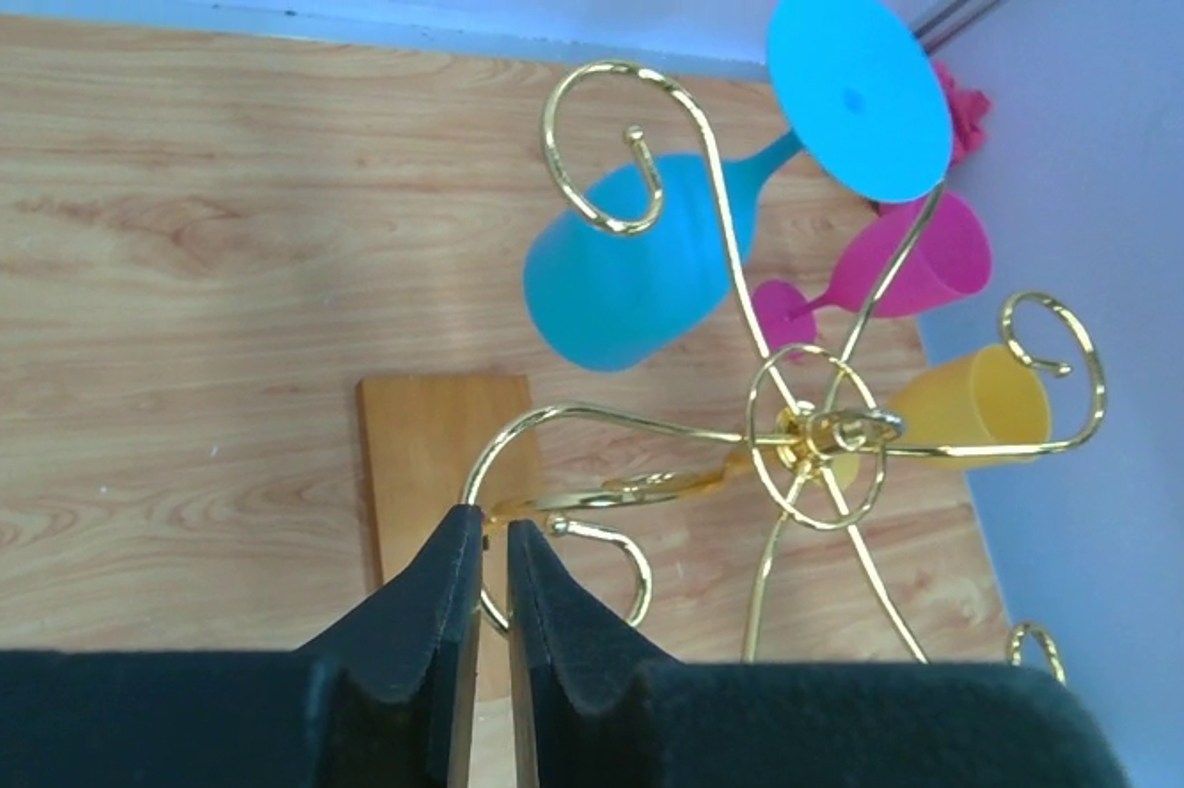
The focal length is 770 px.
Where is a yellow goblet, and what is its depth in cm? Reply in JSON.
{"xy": [975, 403], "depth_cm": 55.1}
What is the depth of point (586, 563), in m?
0.551
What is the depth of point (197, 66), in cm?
51.4
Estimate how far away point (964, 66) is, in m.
0.754
